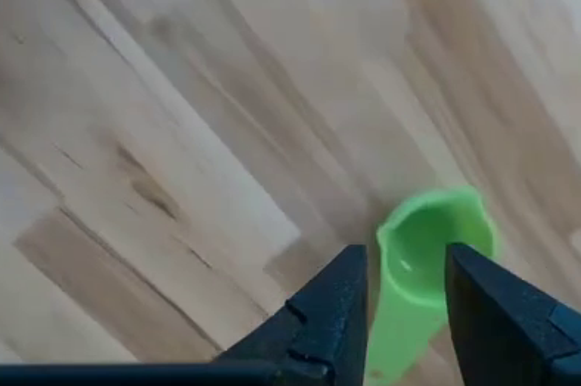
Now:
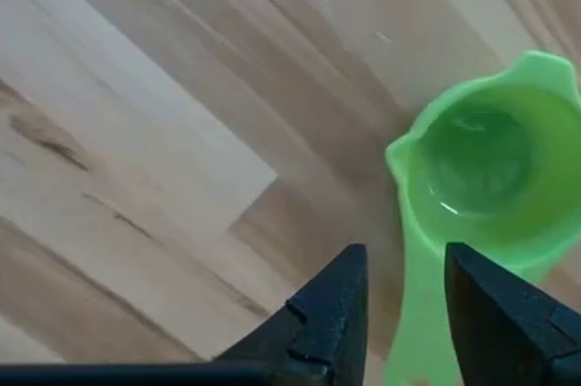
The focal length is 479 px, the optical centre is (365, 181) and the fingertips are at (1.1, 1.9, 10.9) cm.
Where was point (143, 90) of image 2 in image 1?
[226, 175]
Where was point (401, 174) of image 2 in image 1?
[383, 246]
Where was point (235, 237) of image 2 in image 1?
[267, 274]
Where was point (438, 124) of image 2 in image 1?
[407, 221]
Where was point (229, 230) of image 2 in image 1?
[264, 269]
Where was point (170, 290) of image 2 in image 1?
[216, 307]
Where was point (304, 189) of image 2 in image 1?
[317, 245]
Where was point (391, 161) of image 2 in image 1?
[378, 237]
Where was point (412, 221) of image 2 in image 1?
[386, 274]
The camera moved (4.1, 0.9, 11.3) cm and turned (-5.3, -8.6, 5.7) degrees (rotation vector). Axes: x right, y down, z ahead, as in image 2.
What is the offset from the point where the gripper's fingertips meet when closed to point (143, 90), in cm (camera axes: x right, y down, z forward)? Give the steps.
In image 1: (226, 175)
Lens distortion: small
Without the rotation = (226, 175) rotated by (5.3, 8.6, -5.7) degrees = (299, 141)
Disparity in x = 299 - 143 = 156 px
Pixels from centre = 299 - 365 = -66 px
Depth = (focal length · move right - pixels from centre · move ahead) / disparity = (479 · 4.1 - (-66) · 11.3) / 156 = (1963.9 - (-745.8)) / 156 = 2709.7 / 156 = 17.4 cm
Right of the camera = (x - centre x) · depth / focal length = (143 - 365) · 17.4 / 479 = -8.1 cm
Down from the camera = (y - centre y) · depth / focal length = (90 - 181) · 17.4 / 479 = -3.3 cm
Offset = (right, down, depth) - fingertips = (-8.1, -3.3, 17.4) - (1.1, 1.9, 10.9) = (-9.2, -5.2, 6.5) cm
Between the fingers? no
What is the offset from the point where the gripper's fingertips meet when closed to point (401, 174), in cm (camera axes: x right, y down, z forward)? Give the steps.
In image 1: (383, 246)
Lens distortion: small
Without the rotation = (383, 246) rotated by (5.3, 8.6, -5.7) degrees = (460, 196)
Disparity in x = 460 - 401 = 59 px
Pixels from centre = 460 - 365 = 95 px
Depth = (focal length · move right - pixels from centre · move ahead) / disparity = (479 · 4.1 - 95 · 11.3) / 59 = (1963.9 - 1073.5) / 59 = 890.4 / 59 = 15.1 cm
Right of the camera = (x - centre x) · depth / focal length = (401 - 365) · 15.1 / 479 = 1.1 cm
Down from the camera = (y - centre y) · depth / focal length = (174 - 181) · 15.1 / 479 = -0.2 cm
Offset = (right, down, depth) - fingertips = (1.1, -0.2, 15.1) - (1.1, 1.9, 10.9) = (0.0, -2.1, 4.2) cm
Between the fingers? no
